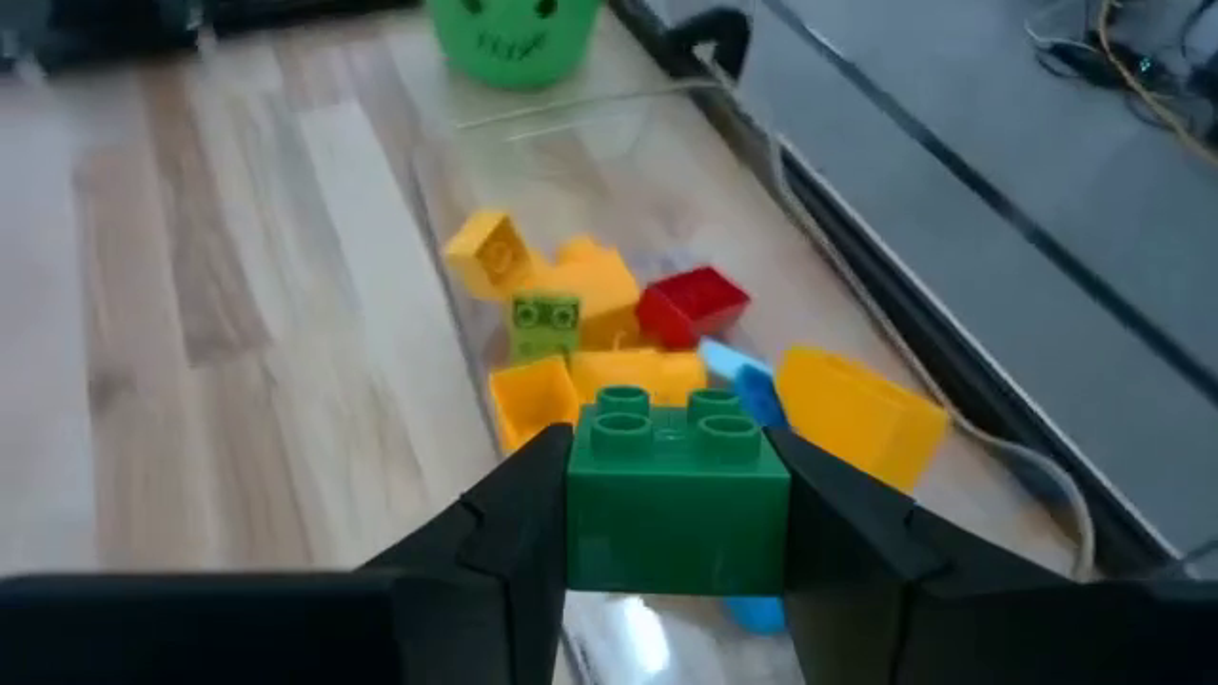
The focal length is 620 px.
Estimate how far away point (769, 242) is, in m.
0.393
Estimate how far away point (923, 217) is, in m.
1.826
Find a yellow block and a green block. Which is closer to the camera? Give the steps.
Yellow block: at (491, 259), depth ≈ 29.3 cm
Green block: at (678, 482), depth ≈ 8.7 cm
Comparison: 8.7 < 29.3
Answer: green block
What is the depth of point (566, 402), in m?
0.254
